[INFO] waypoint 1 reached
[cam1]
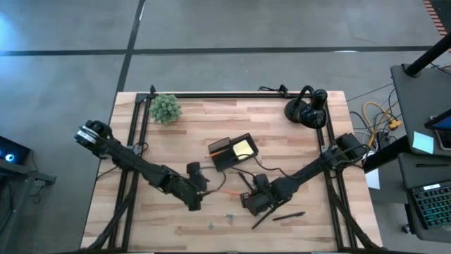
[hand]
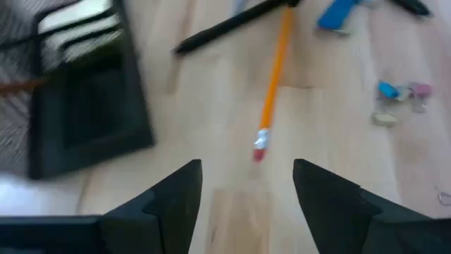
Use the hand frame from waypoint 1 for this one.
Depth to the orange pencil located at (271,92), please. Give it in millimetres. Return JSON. {"value_mm": 202}
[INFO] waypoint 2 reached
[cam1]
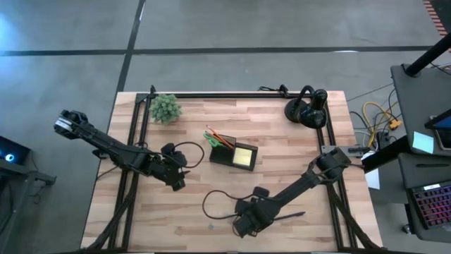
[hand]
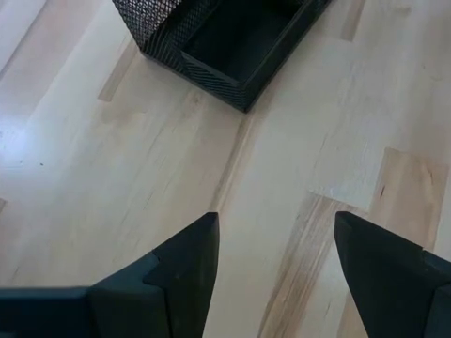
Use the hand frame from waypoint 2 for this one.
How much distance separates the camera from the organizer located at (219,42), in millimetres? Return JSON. {"value_mm": 245}
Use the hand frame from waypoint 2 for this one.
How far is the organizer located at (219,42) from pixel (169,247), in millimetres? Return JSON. {"value_mm": 206}
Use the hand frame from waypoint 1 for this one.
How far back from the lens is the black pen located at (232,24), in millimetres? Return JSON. {"value_mm": 230}
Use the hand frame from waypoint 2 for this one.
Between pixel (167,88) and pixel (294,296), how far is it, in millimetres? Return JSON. {"value_mm": 177}
